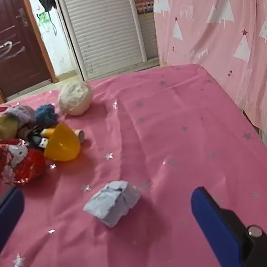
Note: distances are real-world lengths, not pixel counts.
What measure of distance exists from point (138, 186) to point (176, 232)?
0.180 ft

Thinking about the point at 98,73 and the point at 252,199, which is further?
the point at 98,73

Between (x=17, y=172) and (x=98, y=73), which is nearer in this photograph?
(x=17, y=172)

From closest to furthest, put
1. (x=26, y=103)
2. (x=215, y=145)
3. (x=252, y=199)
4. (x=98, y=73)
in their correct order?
(x=252, y=199) < (x=215, y=145) < (x=26, y=103) < (x=98, y=73)

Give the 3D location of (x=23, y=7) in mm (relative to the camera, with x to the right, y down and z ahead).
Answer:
(-1323, -1606, 1899)

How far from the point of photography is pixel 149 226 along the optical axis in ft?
0.460

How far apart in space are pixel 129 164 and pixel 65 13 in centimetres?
200.8

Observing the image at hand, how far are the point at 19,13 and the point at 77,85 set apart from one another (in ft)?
8.389

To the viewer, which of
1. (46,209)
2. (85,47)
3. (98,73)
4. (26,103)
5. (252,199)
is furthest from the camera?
(98,73)

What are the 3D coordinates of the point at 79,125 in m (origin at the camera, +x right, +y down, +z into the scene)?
(-0.071, -0.010, 0.261)

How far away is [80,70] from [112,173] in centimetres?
207.9

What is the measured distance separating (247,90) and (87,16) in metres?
1.641

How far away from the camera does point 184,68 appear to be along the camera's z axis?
1.142ft

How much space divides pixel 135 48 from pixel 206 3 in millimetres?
1227

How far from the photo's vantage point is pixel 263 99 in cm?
87.6

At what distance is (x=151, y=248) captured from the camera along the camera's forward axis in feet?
0.414

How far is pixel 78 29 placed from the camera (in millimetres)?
1806

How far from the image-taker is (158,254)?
12.2 cm

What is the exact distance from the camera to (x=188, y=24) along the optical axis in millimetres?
1231

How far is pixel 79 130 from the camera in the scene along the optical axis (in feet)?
0.760

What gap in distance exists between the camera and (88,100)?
27.5 centimetres

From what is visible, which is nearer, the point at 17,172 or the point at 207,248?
the point at 207,248

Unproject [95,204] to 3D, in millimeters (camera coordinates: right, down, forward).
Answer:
(-26, 51, 136)
